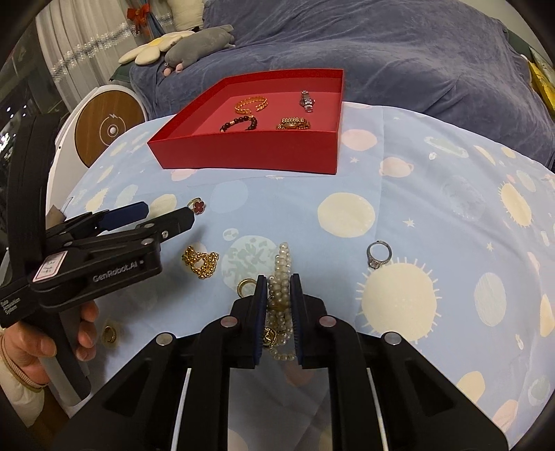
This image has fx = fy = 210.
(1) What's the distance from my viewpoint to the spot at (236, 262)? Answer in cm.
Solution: 16.8cm
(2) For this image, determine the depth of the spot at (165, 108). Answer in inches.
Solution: 35.4in
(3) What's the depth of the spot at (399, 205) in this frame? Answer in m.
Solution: 0.171m
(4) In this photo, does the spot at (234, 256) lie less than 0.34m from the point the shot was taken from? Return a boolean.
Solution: true
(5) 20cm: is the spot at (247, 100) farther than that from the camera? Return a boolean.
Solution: true
